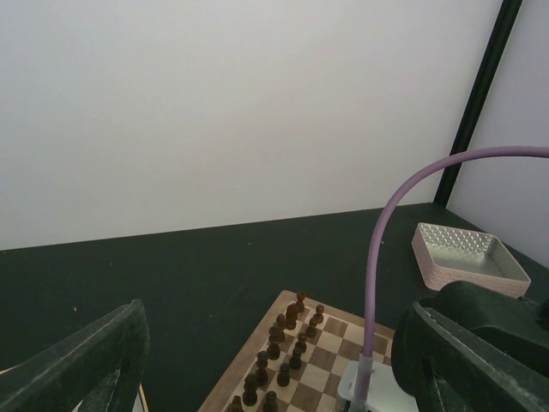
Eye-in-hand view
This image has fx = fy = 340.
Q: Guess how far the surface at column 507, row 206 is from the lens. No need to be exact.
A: about 33 inches
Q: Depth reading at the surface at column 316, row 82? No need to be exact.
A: about 28 inches
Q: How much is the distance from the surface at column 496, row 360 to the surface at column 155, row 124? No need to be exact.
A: about 26 inches
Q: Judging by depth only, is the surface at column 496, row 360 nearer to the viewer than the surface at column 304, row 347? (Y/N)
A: Y
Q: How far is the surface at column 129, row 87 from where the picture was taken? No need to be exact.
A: about 23 inches
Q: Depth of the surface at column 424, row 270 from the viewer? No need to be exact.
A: about 25 inches
